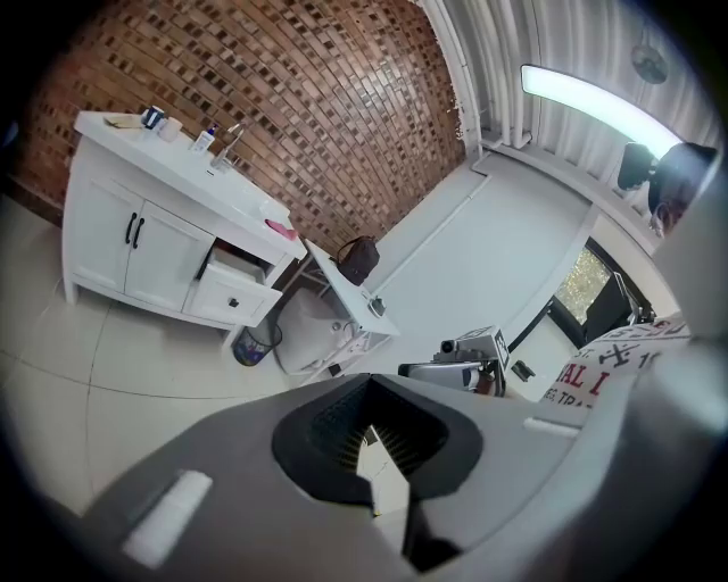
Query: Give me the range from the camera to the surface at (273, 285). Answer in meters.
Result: 1.372 m
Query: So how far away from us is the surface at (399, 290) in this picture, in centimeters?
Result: 145.7 cm
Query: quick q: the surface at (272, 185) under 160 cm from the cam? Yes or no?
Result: yes
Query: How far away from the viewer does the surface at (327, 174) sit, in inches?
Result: 39.8 in
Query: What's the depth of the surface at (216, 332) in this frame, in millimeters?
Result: 857 mm
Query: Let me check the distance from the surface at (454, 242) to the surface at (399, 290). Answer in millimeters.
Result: 630 mm
